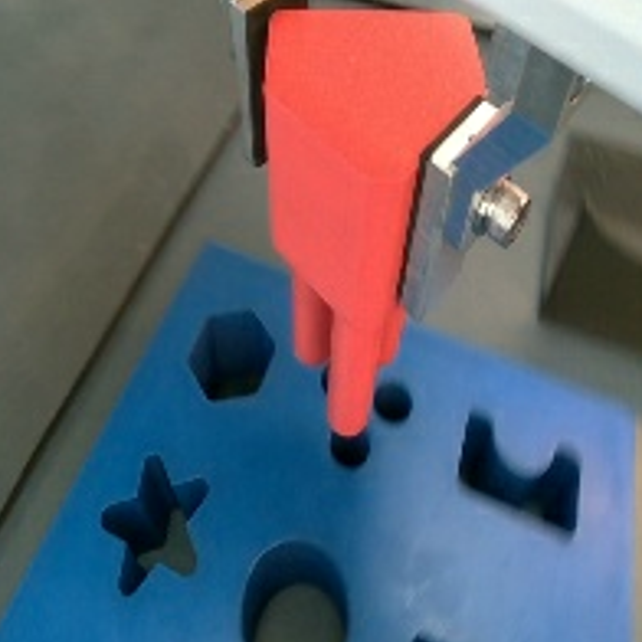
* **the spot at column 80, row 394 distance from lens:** 31 cm.
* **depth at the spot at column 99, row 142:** 31 cm.
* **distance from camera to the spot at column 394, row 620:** 20 cm.
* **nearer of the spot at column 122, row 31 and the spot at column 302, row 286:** The spot at column 302, row 286.
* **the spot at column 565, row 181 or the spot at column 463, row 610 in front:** The spot at column 463, row 610.
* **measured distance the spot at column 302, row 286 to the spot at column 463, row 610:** 12 cm.
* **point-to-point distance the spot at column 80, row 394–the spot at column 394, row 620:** 21 cm.
